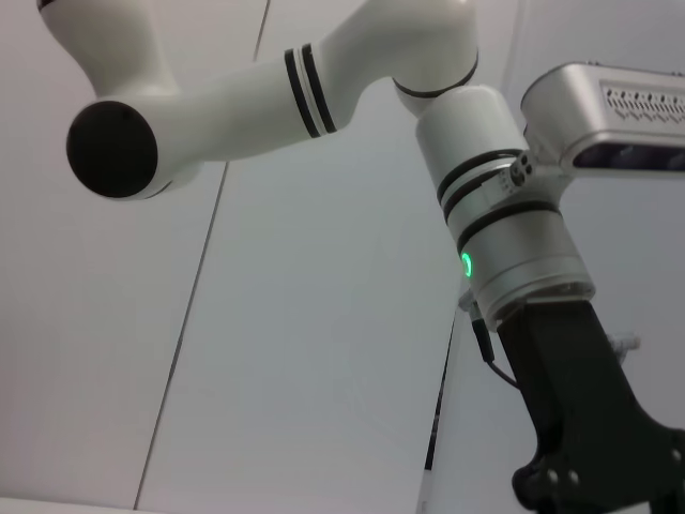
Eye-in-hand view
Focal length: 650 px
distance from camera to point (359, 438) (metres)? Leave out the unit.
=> 0.946
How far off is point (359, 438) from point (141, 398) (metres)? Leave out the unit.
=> 0.313
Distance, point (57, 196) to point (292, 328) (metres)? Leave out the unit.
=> 0.343
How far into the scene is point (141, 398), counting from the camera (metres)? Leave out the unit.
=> 0.824
